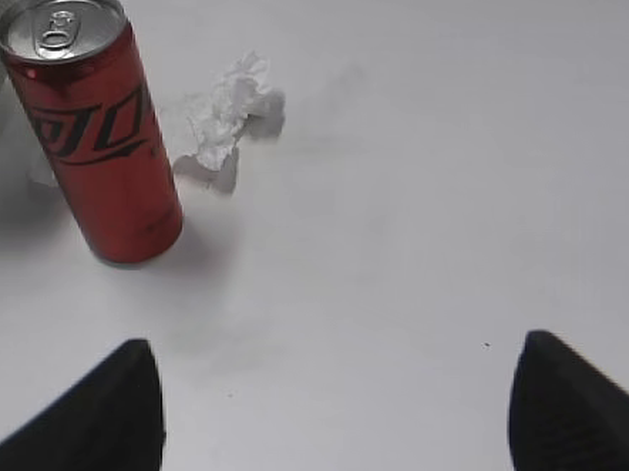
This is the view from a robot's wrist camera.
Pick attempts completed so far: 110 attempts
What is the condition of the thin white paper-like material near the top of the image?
The white paper-like material is crumpled.

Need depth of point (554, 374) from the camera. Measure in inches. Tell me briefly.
3.9 inches or so.

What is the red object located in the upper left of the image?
It is a red beverage can with a silver top.

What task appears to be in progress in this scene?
Unclear; possibly tidying a surface

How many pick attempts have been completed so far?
A total of 110 attempts have been completed so far.

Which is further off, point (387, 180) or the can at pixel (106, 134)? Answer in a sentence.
That would be point (387, 180).

